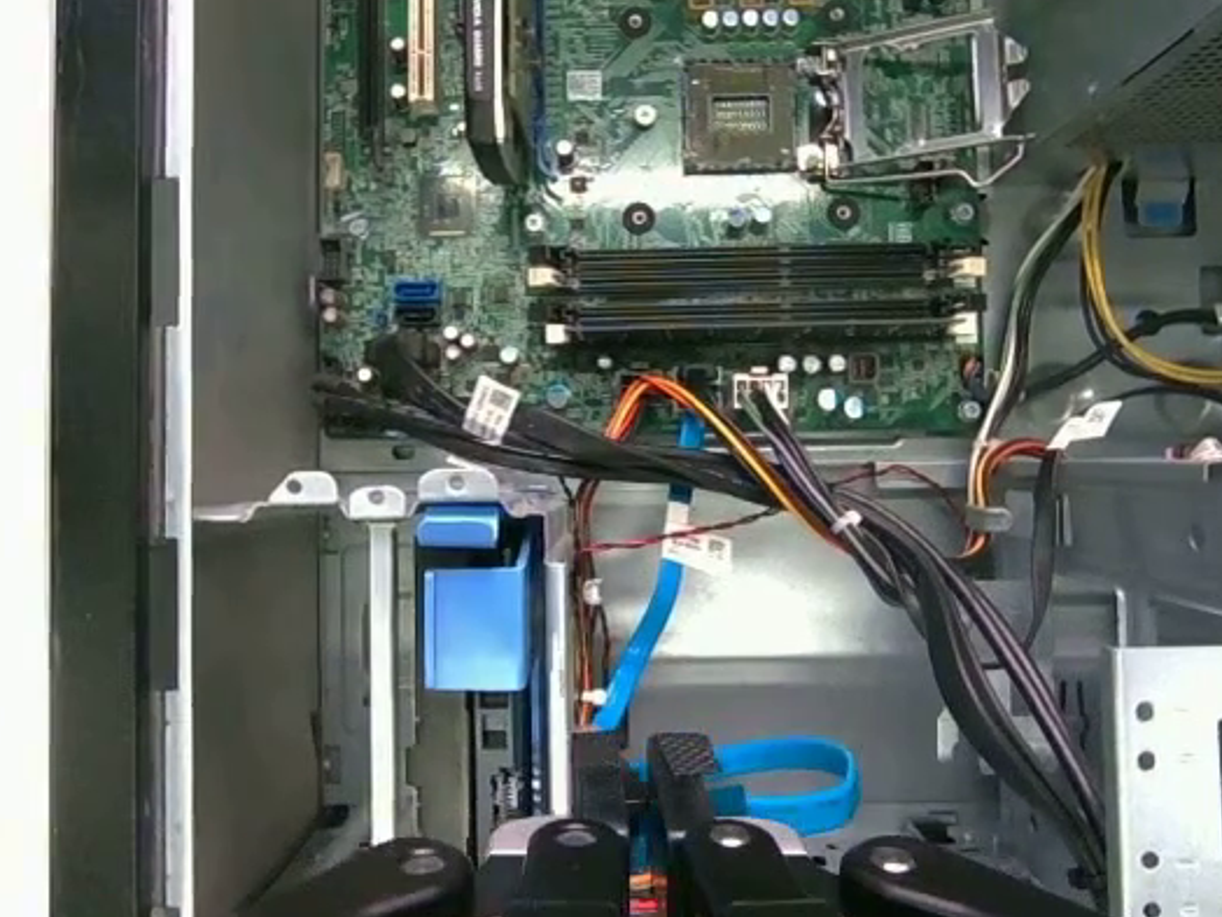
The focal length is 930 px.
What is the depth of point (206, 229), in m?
0.208
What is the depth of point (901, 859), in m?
0.109
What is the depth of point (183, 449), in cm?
19.4
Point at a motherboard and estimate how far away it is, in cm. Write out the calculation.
Location: (600, 141)
Edges: (325, 141), (931, 141)
Size in pixels = 931 − 325 = 606 px
Actual size ≈ 22.1 cm
Depth = focal length × actual size ÷ size in pixels = 930 × 22.1 ÷ 606 = 33.9 cm
